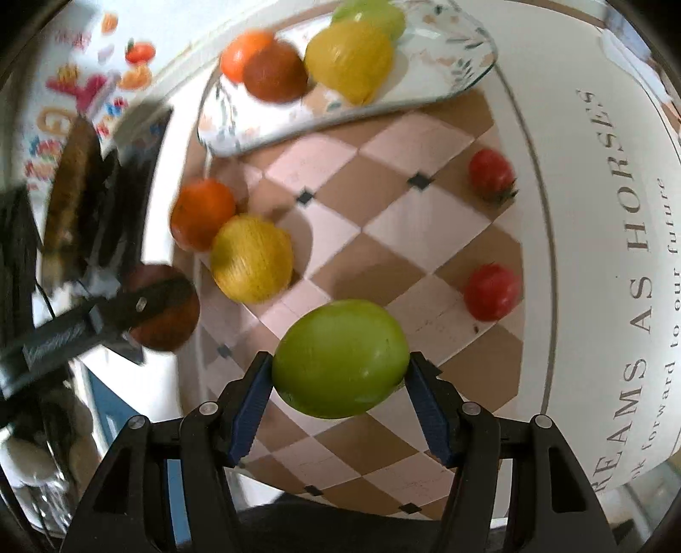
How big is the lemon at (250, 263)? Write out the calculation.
Actual span ≈ 5.1 cm
Opposite edges: (246, 302), (257, 217)
Span in the image = √((257 - 246)² + (302 - 217)²) = 86 px
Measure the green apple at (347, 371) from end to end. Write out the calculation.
Actual span ≈ 4.5 cm
Opposite edges: (308, 313), (371, 407)
Span in the image = √((371 - 308)² + (407 - 313)²) = 113 px
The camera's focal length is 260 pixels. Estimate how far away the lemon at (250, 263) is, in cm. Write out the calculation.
Distance = focal length · actual span / span in the image = 260 · 5.1 / 86 = 15.4 cm
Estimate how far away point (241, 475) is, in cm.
20.3
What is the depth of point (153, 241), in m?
0.267
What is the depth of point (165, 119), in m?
0.288
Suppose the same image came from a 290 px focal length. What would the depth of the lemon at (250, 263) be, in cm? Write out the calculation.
Distance = focal length · actual span / span in the image = 290 · 5.1 / 86 = 17.2 cm
